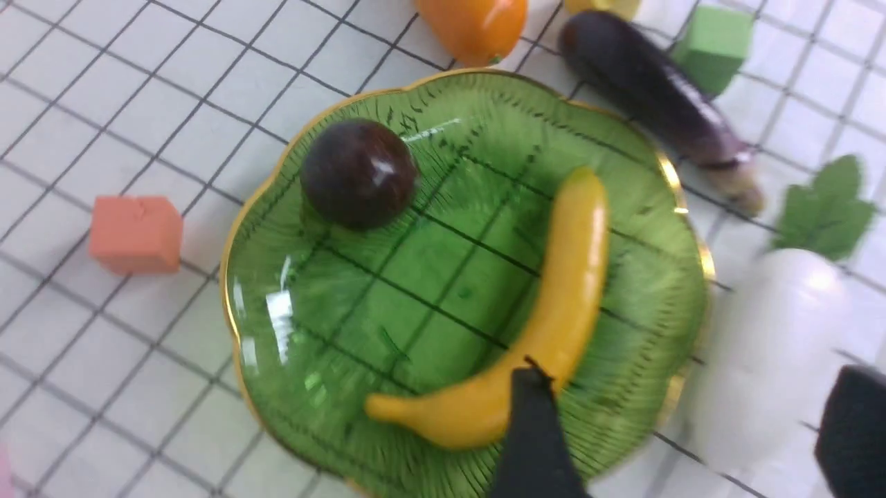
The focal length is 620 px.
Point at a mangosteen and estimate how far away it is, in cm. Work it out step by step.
Pixel: (358, 173)
Edge pixels: (319, 135), (399, 215)
Apparent size = √((399 - 319)² + (215 - 135)²) = 113 px
True size ≈ 5.6 cm
Distance from the camera = focal length · true size / apparent size = 620 · 5.6 / 113 = 30.7 cm
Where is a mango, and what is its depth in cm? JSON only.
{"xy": [475, 24], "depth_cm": 34.9}
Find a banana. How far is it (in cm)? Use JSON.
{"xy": [554, 326], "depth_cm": 30.0}
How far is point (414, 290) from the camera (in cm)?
34.7
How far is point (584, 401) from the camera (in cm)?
32.1
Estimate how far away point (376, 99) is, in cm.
33.9
